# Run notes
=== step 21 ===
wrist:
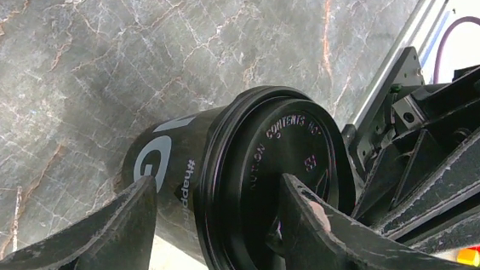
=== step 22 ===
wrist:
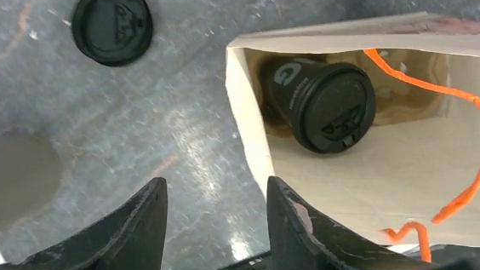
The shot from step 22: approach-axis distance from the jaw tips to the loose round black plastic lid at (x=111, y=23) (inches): 12
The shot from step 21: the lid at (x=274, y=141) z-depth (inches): 6
